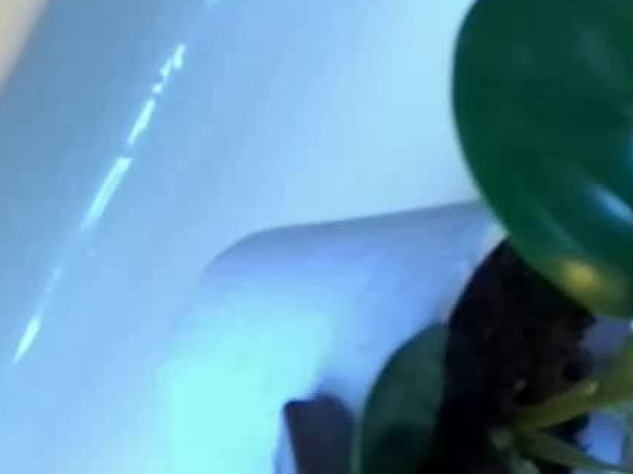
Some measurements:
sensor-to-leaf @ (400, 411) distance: 16 cm.
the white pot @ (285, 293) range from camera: 19 cm.
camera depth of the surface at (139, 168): 45 cm.
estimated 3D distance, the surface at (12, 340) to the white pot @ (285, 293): 32 cm.
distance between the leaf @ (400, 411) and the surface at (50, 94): 32 cm.
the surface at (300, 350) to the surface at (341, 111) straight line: 28 cm.
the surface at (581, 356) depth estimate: 17 cm.
